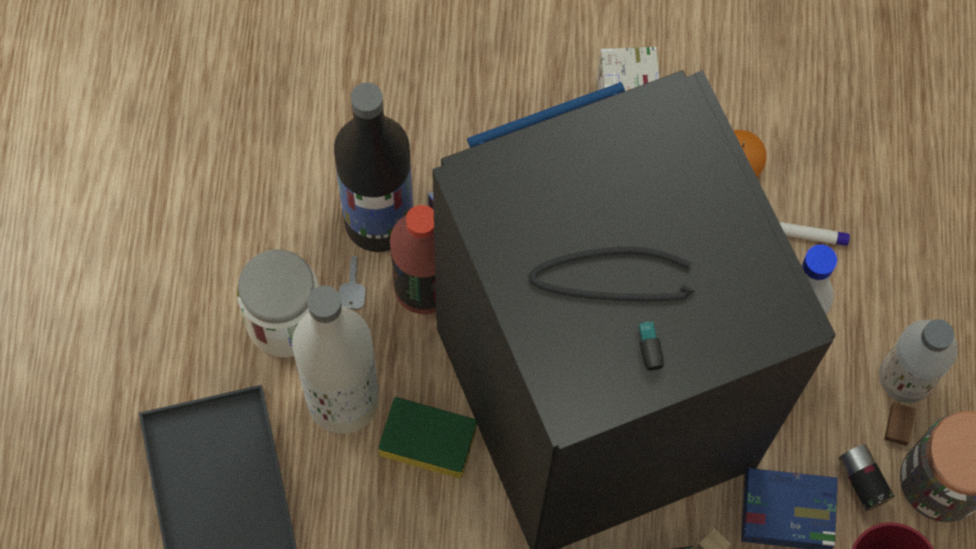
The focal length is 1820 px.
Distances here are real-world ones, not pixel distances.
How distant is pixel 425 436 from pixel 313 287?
0.631 feet

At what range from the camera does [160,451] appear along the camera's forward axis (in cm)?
189.2

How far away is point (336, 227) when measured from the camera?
6.524 ft

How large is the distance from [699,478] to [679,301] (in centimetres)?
35.6

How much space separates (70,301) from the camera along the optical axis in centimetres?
195.3

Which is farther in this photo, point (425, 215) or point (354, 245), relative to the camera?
point (354, 245)

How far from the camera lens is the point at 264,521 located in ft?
6.13

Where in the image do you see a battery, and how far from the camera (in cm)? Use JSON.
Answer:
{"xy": [865, 477], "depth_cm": 186.5}

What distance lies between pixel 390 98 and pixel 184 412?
1.387ft

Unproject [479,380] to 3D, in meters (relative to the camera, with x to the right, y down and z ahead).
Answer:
(-0.008, 0.102, 1.766)

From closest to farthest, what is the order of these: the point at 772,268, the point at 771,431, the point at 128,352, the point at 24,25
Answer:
the point at 772,268 < the point at 771,431 < the point at 128,352 < the point at 24,25

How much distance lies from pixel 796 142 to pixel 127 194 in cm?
74.2

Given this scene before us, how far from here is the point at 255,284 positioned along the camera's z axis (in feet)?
6.03

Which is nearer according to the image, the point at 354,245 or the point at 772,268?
the point at 772,268

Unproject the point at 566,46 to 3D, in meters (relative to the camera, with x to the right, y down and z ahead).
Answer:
(0.090, -0.259, 2.072)

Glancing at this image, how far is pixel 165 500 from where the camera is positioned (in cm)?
187.4

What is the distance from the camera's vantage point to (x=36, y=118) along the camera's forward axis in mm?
2029

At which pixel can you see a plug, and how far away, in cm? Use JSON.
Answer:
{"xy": [650, 347], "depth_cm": 149.2}

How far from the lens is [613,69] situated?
1.98m
